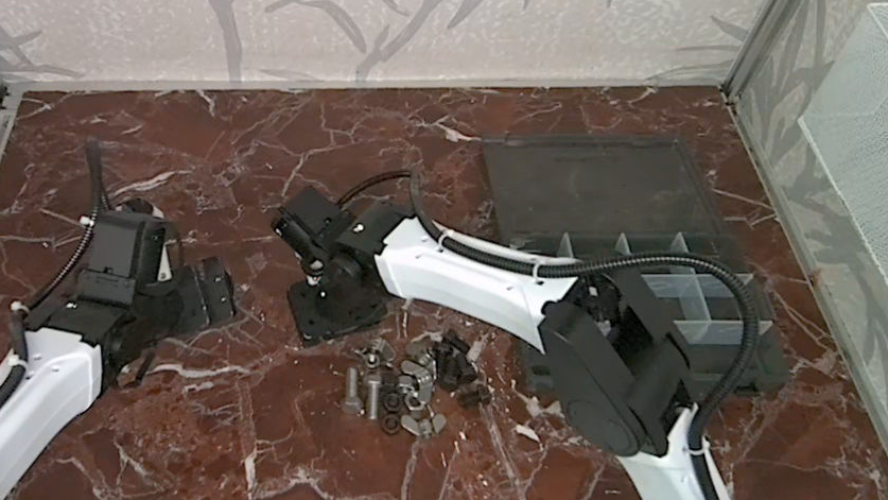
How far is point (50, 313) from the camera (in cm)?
62.8
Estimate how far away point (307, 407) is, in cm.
91.0
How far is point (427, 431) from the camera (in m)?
0.879
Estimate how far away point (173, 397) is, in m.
0.919
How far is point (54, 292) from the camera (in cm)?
67.8
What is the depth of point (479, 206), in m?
1.090
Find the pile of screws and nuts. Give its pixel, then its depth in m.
(407, 389), 0.912 m
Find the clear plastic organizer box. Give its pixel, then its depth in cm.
(578, 200), 110.4 cm
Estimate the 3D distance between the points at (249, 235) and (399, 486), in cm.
37.8
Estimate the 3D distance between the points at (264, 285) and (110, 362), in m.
0.401
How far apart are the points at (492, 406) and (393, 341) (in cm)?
13.8
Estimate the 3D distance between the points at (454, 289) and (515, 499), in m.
0.344
